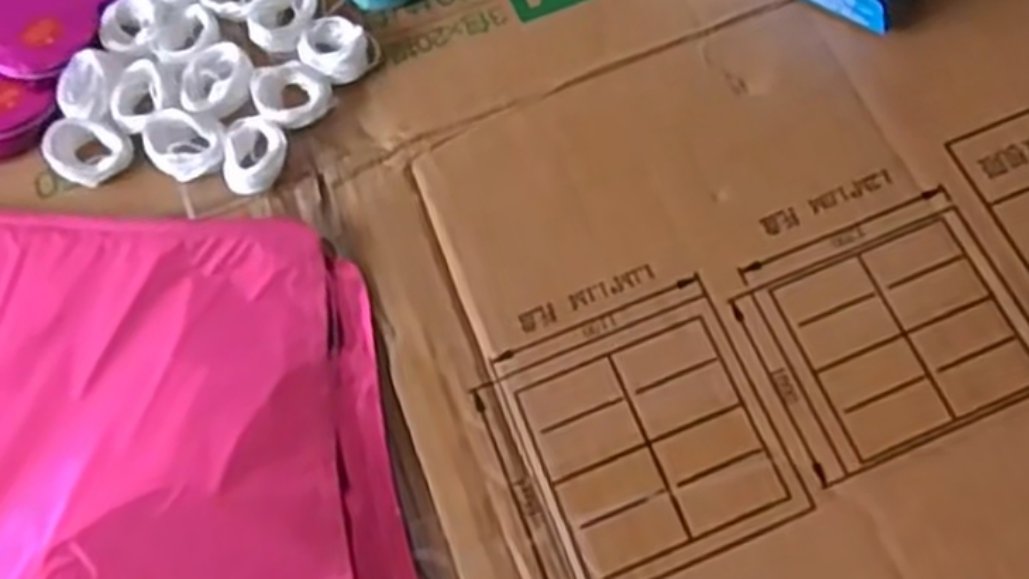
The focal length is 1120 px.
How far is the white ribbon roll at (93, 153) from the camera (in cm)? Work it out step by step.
Edges: (40, 151), (135, 151)
Actual span ≈ 3.3 cm
Span in pixels = 135 − 40 = 95 px
Depth = focal length × actual span ÷ span in pixels = 1120 × 3.3 ÷ 95 = 38.9 cm
